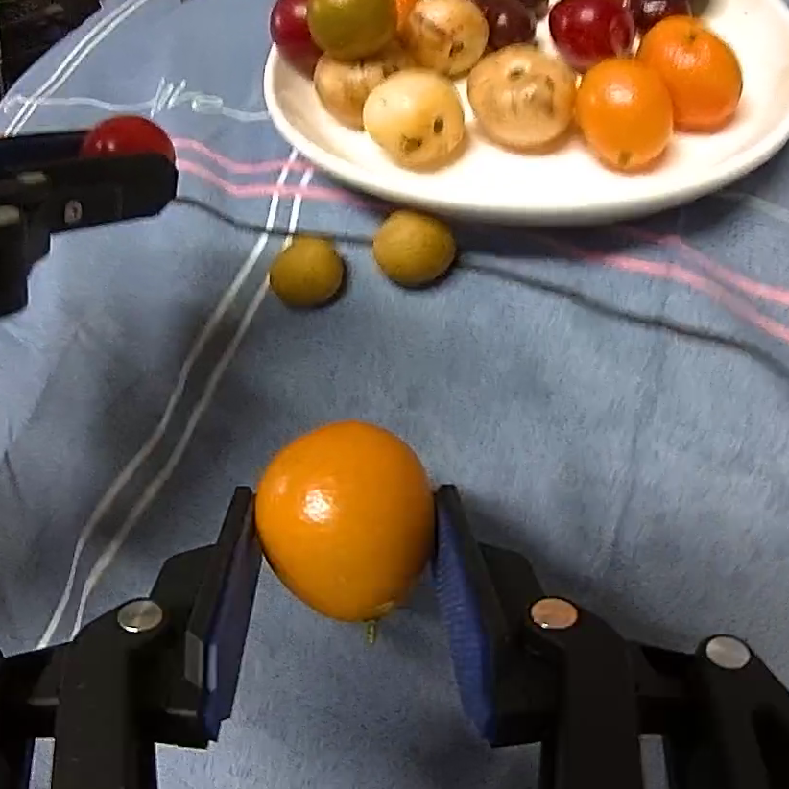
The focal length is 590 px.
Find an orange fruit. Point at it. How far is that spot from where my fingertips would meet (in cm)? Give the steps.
Where the fingertips would meet: pixel (354, 516), depth ≈ 12.9 cm
Orange fruit: pixel (344, 500), depth ≈ 10.4 cm
Forward = object depth - fingertip depth = 10.4 - 12.9 = -2.5 cm
Right of the fingertips ≈ -0.2 cm
Down from the fingertips ≈ -1.0 cm
Distance = sqrt(forward^2 + right^2 + down^2) = sqrt((-2.5)^2 + (-0.2)^2 + (-1.0)^2) = 2.7 cm
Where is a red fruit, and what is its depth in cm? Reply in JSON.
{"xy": [588, 24], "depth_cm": 20.7}
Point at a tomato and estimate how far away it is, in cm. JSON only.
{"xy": [119, 136], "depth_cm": 15.2}
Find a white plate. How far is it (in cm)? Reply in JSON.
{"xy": [498, 179], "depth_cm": 21.5}
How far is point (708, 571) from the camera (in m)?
0.133
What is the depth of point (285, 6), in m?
0.241
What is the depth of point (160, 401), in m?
0.225
